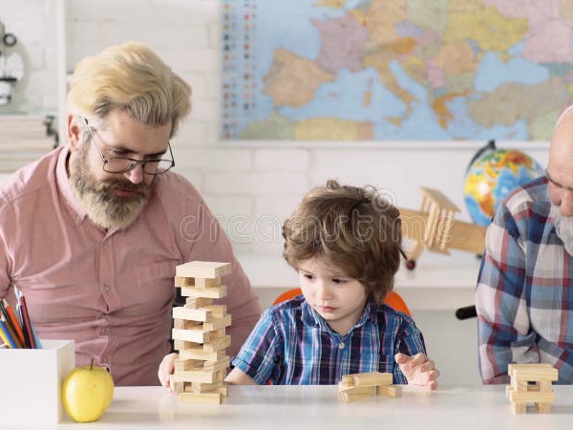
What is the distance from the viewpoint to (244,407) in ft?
5.41

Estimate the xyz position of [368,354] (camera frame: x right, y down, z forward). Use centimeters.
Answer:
(18, 30, 202)

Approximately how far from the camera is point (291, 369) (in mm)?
2023

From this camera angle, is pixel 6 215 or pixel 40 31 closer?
pixel 6 215

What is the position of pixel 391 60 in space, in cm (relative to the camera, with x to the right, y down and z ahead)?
(40, -58, 354)

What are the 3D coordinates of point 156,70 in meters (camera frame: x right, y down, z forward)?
(-0.31, -0.35, 2.25)

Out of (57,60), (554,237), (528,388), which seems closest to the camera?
(528,388)

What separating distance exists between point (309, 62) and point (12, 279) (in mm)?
1641

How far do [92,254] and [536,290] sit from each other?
1047 mm

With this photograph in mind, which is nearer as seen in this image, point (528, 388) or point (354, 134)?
point (528, 388)

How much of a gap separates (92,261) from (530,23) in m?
2.03

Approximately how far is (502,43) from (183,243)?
1.75 meters

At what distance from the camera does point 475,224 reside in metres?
3.30

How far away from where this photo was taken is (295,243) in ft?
6.46

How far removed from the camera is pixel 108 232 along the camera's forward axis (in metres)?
2.28

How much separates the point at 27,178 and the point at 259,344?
0.74 metres

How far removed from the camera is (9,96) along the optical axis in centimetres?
347

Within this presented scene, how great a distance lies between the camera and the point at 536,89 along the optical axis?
3528 mm

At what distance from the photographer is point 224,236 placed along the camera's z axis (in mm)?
2416

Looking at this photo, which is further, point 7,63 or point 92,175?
point 7,63

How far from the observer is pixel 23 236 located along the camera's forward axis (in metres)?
2.24

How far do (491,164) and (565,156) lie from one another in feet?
4.13

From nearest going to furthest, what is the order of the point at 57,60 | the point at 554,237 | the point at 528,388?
the point at 528,388
the point at 554,237
the point at 57,60
